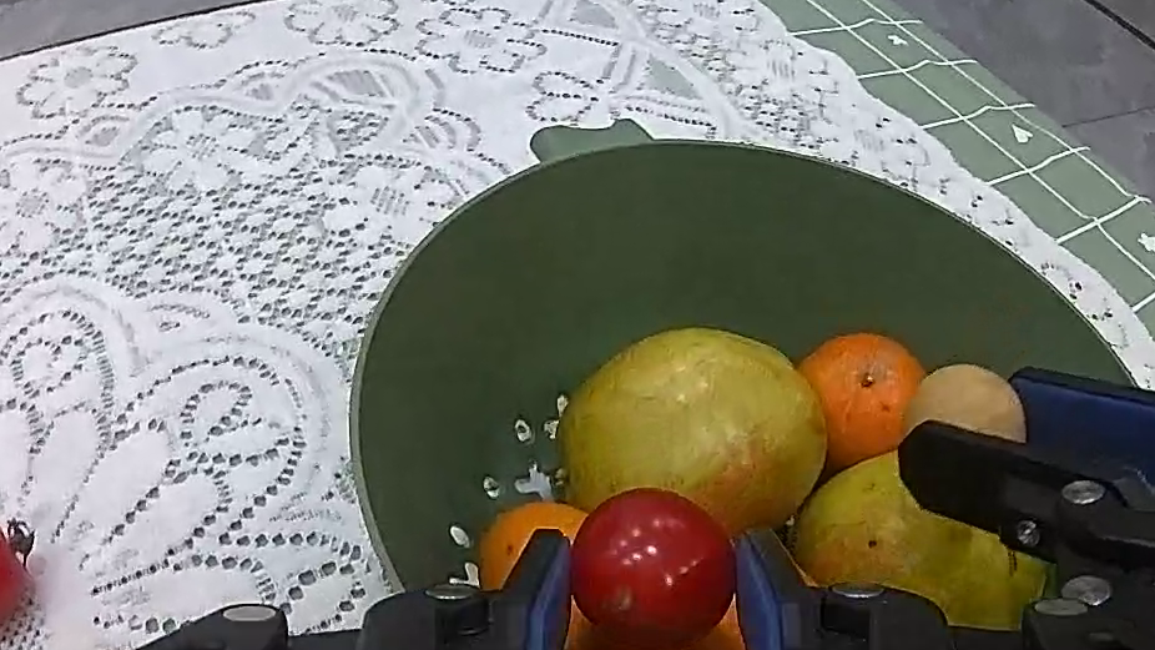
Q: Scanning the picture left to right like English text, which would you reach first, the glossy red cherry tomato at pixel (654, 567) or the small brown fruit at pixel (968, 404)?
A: the glossy red cherry tomato
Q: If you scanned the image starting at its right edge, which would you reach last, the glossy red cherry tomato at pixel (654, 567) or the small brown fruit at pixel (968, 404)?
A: the glossy red cherry tomato
